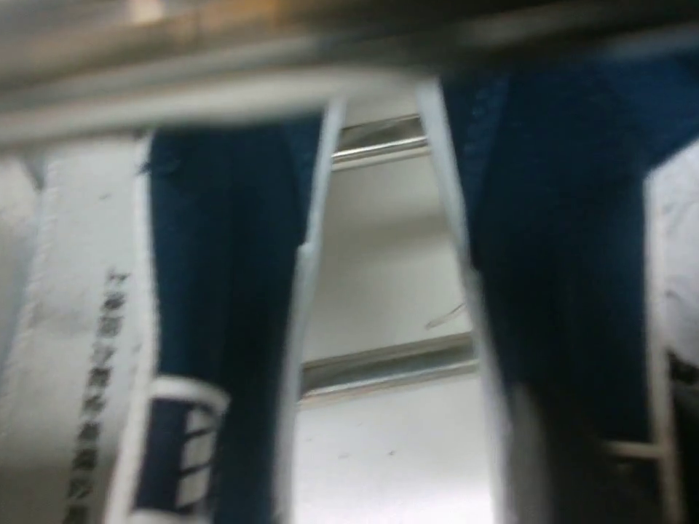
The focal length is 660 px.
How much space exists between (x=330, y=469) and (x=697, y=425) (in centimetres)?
15.4

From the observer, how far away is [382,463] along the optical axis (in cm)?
23.2

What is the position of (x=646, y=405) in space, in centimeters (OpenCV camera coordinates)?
(4.5, 2.2, 10.0)

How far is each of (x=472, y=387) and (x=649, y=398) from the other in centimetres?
14.0

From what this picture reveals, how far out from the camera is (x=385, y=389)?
0.783ft

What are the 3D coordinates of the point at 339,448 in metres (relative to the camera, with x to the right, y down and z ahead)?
(-0.004, 0.067, 0.234)

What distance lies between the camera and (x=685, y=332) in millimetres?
236

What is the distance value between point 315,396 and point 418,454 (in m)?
0.042

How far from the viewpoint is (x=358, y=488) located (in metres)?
0.230

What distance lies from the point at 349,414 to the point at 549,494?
16.2 cm

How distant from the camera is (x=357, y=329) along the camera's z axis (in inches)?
9.67

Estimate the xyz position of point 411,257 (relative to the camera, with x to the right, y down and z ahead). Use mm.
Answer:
(24, -2, 252)

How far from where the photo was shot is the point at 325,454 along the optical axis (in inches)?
9.21

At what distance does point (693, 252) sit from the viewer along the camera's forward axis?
0.798ft

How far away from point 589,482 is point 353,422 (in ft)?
0.533

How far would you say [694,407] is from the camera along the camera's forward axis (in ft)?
0.335

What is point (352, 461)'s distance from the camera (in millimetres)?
233
